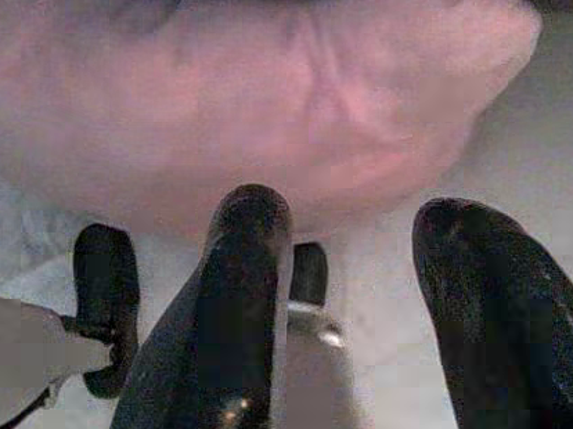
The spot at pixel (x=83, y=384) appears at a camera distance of 65 centimetres.
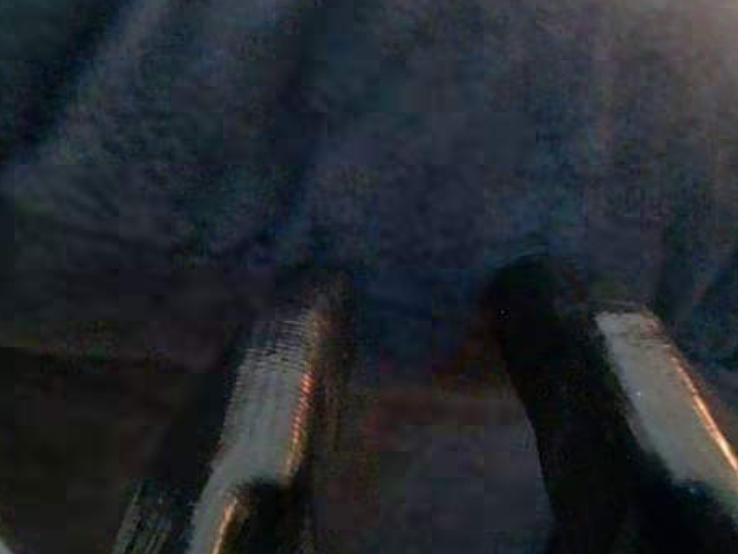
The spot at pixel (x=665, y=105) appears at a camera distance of 10 centimetres.
